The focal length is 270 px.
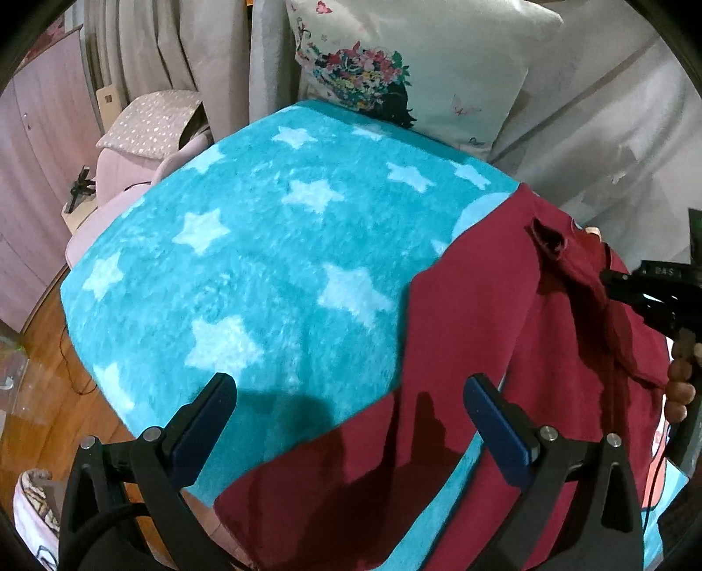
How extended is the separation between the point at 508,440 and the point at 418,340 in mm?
96

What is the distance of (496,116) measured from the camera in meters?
0.256

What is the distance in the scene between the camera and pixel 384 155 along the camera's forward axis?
0.290 m

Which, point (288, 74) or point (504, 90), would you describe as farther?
point (288, 74)

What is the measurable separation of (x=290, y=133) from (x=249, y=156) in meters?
0.069

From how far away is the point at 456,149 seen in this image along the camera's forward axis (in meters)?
0.331

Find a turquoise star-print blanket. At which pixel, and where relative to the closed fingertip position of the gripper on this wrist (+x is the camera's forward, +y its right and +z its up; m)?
(272, 272), offset (0.062, -0.057, 0.052)

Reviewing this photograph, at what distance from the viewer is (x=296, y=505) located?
0.362 ft

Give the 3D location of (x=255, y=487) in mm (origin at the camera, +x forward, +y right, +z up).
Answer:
(113, -52, -104)

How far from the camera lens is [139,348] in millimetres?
147

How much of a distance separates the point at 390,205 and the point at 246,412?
0.210 metres

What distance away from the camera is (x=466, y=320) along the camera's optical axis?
0.534 ft

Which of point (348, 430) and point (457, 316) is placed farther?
point (457, 316)

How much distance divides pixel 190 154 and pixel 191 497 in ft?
2.298

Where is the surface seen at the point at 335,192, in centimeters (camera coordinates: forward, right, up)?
(24.4, -1.4, 9.9)

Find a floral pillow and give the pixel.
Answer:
(408, 66)

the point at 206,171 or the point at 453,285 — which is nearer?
the point at 453,285

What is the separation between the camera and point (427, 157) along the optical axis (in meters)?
0.304

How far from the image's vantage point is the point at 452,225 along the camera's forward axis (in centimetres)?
24.2
